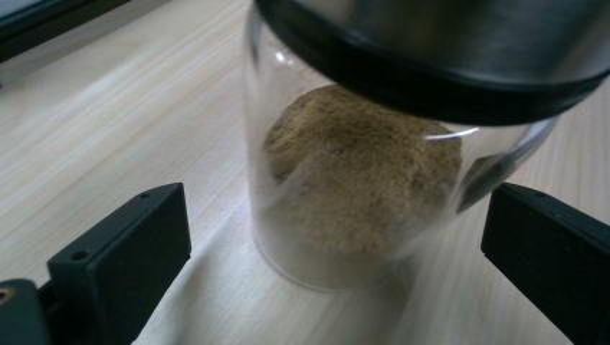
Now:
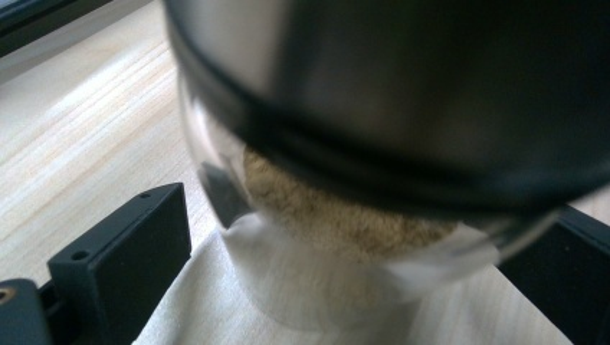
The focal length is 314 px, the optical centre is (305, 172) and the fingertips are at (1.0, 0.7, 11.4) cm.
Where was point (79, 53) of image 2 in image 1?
[106, 46]
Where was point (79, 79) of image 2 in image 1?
[107, 69]
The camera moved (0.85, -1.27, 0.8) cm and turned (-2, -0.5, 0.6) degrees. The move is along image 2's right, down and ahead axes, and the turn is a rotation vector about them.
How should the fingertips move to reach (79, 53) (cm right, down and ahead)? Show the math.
In image 1: (106, 46)
Lens distortion: small
Corrected for the turn = (106, 46) rotated by (2, 0.5, -0.6) degrees = (106, 36)
Shift in x = 106 − 79 = 27 px
Pixels from centre = 106 − 305 = -199 px
Depth = (focal length × move right − pixels from centre × move ahead) / shift = (314 × 0.85 − (-199) × 0.8) / 27 = (266.9 − (-159.2)) / 27 = 426.1 / 27 = 15.8 cm
Right of the camera ≈ -11.5 cm
Down from the camera ≈ -6.1 cm
Offset = (right, down, depth) − fingertips = (-11.5, -6.1, 15.8) − (1.0, 0.7, 11.4) = (-12.5, -6.8, 4.4) cm
If I closed now, would that point be between the fingertips? no
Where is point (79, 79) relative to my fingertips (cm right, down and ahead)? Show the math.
In image 1: (107, 69)
Lens distortion: small
Corrected for the turn = (107, 69) rotated by (2, 0.5, -0.6) degrees = (107, 59)
Shift in x = 107 − 79 = 28 px
Pixels from centre = 107 − 305 = -198 px
Depth = (focal length × move right − pixels from centre × move ahead) / shift = (314 × 0.85 − (-198) × 0.8) / 28 = (266.9 − (-158.4)) / 28 = 425.3 / 28 = 15.2 cm
Right of the camera ≈ -11.1 cm
Down from the camera ≈ -4.6 cm
Offset = (right, down, depth) − fingertips = (-11.1, -4.6, 15.2) − (1.0, 0.7, 11.4) = (-12.1, -5.3, 3.8) cm
If I closed now, would that point be between the fingertips? no
